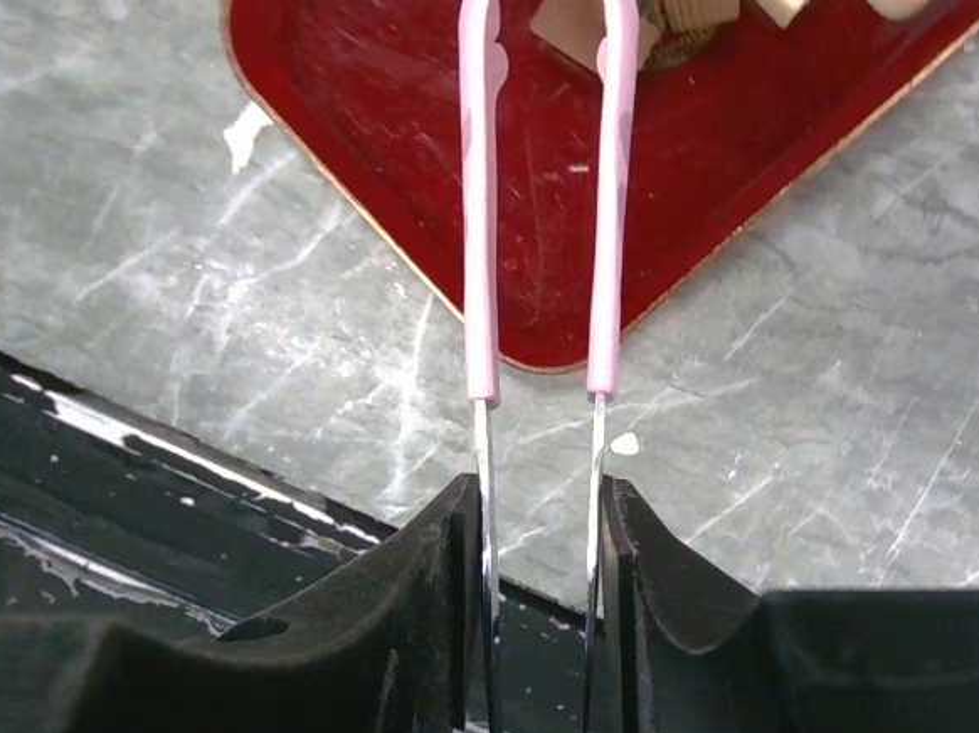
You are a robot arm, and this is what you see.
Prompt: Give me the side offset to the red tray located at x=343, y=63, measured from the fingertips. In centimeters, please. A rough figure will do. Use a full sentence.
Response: The sideways correction needed to align the end effector with the red tray located at x=343, y=63 is 7 cm left.

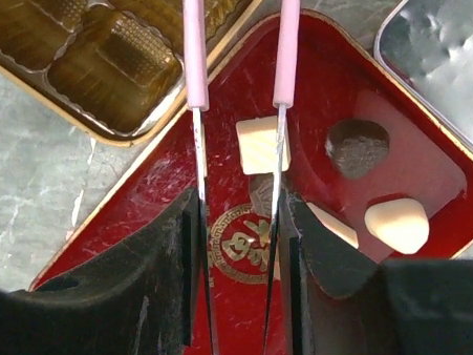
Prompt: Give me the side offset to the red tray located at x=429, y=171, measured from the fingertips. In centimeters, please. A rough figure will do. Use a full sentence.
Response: The sideways correction needed to align the end effector with the red tray located at x=429, y=171 is 10 cm right.

